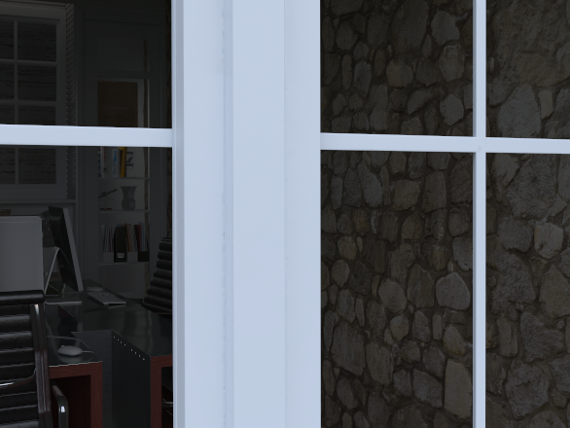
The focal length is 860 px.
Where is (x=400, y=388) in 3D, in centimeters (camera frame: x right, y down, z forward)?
(48, 73, 360)

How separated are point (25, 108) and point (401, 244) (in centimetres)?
414

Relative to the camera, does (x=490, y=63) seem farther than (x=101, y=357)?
No

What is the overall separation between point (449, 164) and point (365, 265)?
2.61ft

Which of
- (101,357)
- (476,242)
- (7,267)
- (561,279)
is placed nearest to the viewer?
(476,242)

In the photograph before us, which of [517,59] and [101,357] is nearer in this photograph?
[517,59]

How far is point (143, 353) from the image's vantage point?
3159mm

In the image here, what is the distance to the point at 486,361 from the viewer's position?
9.94 ft

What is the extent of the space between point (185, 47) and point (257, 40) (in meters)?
0.09

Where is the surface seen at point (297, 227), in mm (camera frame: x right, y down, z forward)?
(16, 17, 1122)

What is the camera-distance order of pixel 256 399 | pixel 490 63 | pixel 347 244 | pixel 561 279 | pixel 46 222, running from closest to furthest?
pixel 256 399
pixel 561 279
pixel 490 63
pixel 347 244
pixel 46 222

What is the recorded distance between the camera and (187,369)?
1071 mm

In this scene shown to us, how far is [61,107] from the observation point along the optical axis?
6.81 metres

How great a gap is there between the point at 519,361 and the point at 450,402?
0.48 metres

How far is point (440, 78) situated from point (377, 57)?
0.50 m

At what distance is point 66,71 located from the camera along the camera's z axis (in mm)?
6823

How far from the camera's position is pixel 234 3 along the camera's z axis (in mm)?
1062

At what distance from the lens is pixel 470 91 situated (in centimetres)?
308

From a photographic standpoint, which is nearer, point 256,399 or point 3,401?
point 256,399

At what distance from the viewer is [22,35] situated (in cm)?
671

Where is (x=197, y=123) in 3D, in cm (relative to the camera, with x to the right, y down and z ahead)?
(-11, -11, 106)

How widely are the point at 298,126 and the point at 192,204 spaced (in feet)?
0.57

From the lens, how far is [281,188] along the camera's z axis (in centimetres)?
110
